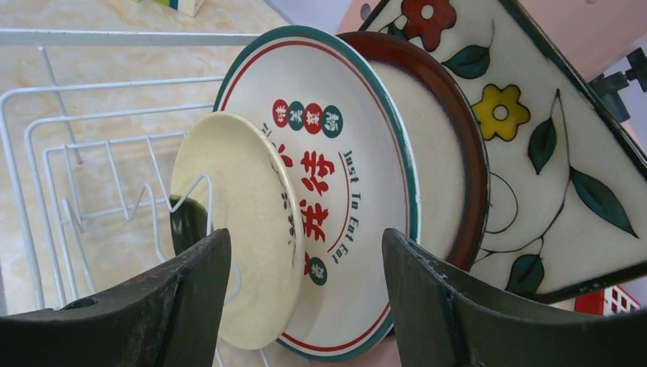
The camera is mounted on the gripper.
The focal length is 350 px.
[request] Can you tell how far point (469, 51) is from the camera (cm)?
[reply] 21
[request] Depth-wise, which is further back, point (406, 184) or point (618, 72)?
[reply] point (618, 72)
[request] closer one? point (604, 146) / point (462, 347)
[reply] point (462, 347)
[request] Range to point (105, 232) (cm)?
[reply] 26
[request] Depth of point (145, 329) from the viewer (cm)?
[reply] 7
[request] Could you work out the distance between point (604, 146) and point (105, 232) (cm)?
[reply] 32
